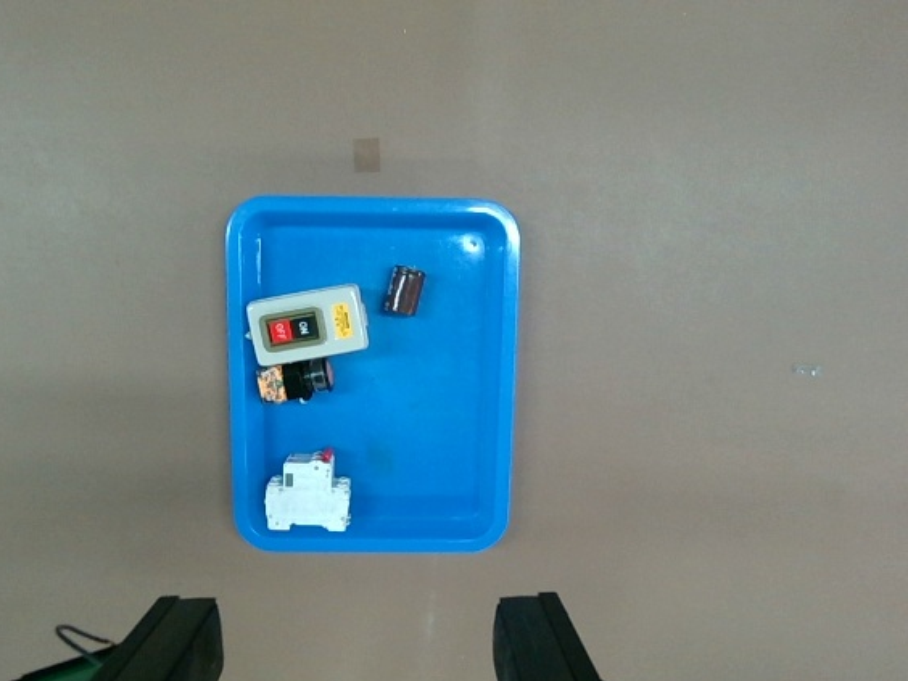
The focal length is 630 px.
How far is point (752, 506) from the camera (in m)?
0.637
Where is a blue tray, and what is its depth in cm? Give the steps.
Location: (416, 419)
Edge pixels: (373, 198), (373, 551)
Size in the image = 551 − 198 = 353 px
Actual size ≈ 32.9 cm
Depth = focal length × actual size / size in the image = 630 × 32.9 / 353 = 58.7 cm
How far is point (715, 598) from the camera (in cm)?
65.4
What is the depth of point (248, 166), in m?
0.570
